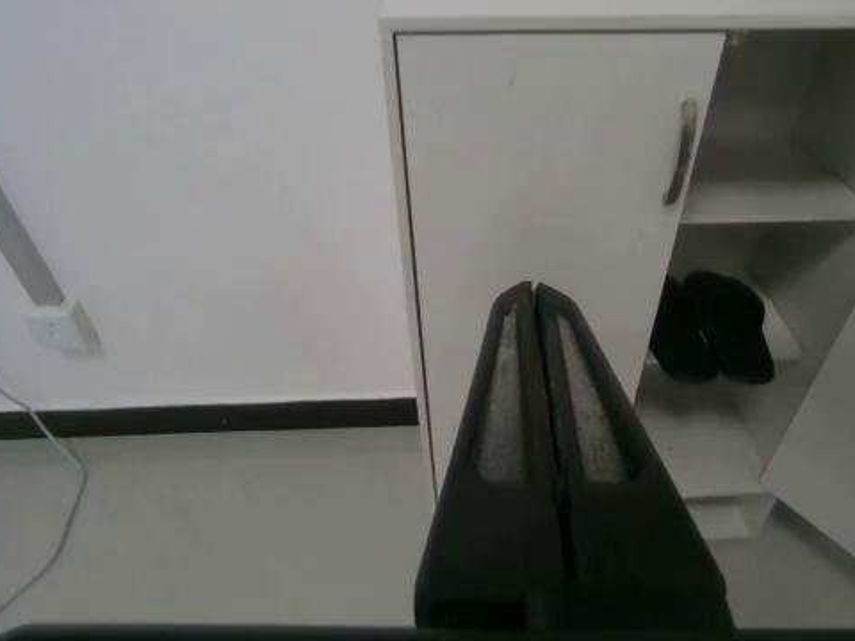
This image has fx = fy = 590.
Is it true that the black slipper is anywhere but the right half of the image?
no
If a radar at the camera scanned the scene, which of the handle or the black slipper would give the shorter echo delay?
the handle
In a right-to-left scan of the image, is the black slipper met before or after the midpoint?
before
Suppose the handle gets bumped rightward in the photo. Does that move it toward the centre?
no
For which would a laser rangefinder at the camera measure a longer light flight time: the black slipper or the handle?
the black slipper
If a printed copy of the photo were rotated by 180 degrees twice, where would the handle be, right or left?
right
